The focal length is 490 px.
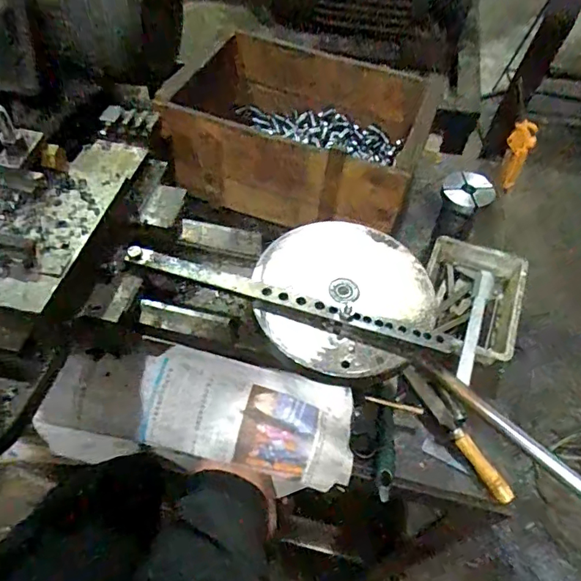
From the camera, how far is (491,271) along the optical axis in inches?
27.00

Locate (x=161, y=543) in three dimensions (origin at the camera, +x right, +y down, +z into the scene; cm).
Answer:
(-14.0, 27.4, 53.1)

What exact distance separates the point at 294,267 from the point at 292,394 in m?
0.151

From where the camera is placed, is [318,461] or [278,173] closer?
[318,461]

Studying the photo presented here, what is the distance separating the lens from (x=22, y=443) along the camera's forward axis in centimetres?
74.2

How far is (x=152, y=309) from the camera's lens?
49.8 centimetres

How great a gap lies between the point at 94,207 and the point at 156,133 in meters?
0.187

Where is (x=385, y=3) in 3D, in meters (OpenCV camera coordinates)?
(0.162, -0.488, 0.835)

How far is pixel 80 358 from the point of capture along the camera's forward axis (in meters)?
0.541

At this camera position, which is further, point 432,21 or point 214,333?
point 432,21

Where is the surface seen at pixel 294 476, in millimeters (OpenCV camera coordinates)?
(5, 212, 558)

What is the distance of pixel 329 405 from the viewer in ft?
1.844

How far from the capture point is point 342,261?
525 mm

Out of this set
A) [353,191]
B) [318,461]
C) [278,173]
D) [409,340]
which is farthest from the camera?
[278,173]

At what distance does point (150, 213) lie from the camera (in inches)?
21.49

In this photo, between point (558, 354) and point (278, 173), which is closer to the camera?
point (278, 173)

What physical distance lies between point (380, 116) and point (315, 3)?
19.6cm

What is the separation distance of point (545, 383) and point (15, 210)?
1449mm

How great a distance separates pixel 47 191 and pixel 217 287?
192 millimetres

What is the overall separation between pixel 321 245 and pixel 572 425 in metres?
1.115

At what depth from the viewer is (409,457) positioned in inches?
21.69

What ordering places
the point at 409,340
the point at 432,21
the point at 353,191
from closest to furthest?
the point at 409,340
the point at 353,191
the point at 432,21

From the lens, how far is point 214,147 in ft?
2.141
